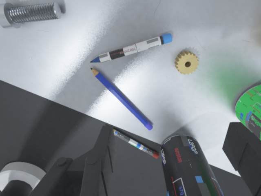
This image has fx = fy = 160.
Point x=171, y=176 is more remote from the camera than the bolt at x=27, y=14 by 0.044 m.
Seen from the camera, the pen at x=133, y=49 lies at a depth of 0.192 m.
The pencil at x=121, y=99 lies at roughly 0.226 m from the camera.
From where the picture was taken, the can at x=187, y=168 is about 0.206 m away.
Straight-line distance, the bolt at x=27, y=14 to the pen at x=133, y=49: 0.115 m.
